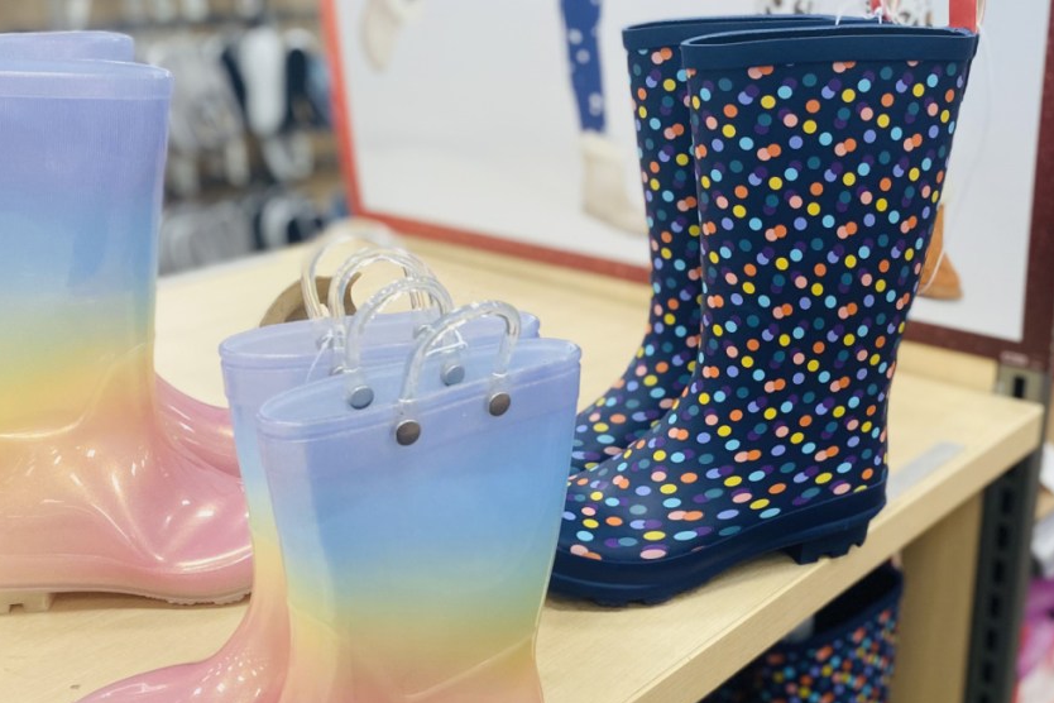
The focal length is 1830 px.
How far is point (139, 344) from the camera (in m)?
0.814
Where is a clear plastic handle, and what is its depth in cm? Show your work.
Pixel: (434, 339)
Edges: (396, 429), (516, 309)
Span in the image = √((516 - 396)² + (429 - 309)²) = 170 px
Actual span ≈ 5.9 cm
Depth = focal length × actual span / span in the image = 1830 × 5.9 / 170 = 63.5 cm
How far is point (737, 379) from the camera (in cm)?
80.4
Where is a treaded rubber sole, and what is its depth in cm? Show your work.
Pixel: (723, 554)
Edges: (549, 591), (884, 505)
Span in the image = √((884 - 549)² + (591 - 505)²) = 346 px
Actual span ≈ 15.4 cm
Depth = focal length × actual span / span in the image = 1830 × 15.4 / 346 = 81.5 cm
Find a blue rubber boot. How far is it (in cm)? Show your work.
Pixel: (781, 309)
Edges: (661, 599), (882, 24)
Span in the image = √((882 - 661)² + (599 - 24)²) = 616 px
Actual span ≈ 26.7 cm
Depth = focal length × actual span / span in the image = 1830 × 26.7 / 616 = 79.3 cm
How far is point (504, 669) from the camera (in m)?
0.687
